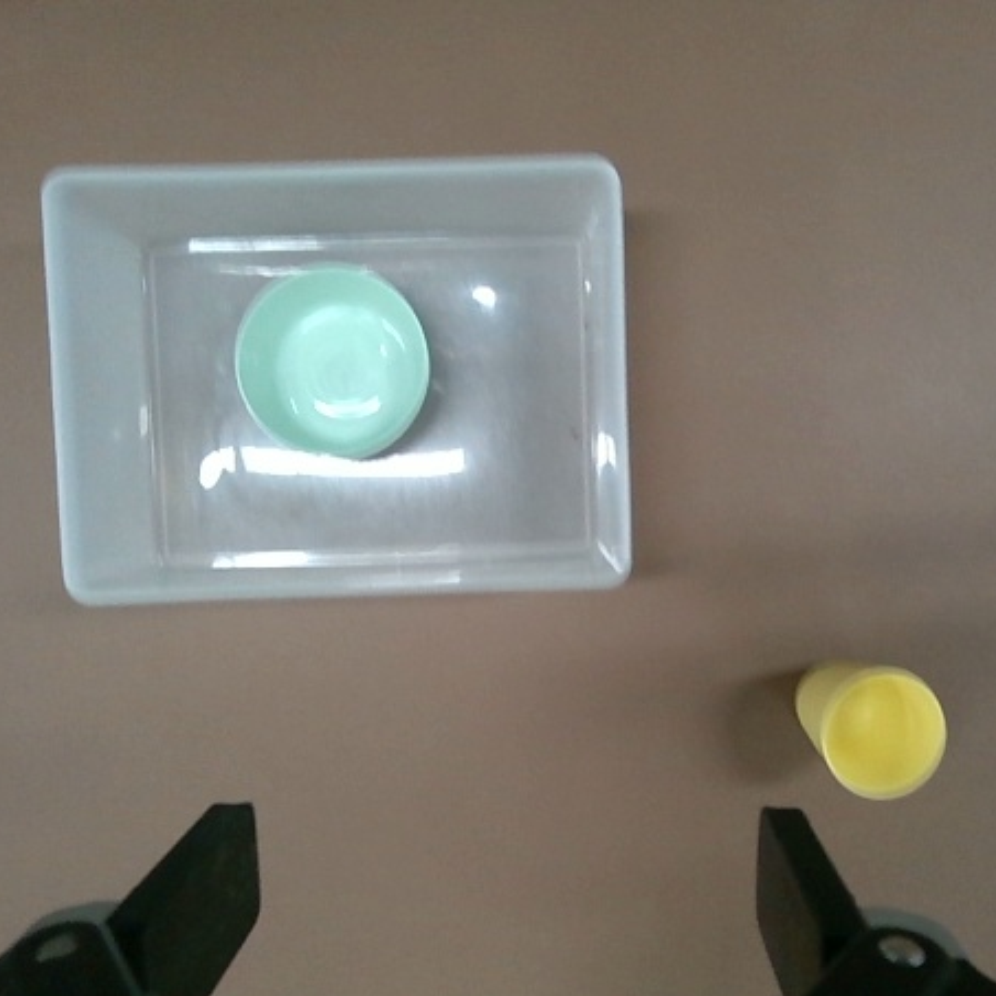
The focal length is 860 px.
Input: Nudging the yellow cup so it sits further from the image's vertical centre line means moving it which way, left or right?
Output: Right.
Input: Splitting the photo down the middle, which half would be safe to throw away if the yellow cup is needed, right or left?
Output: Left.
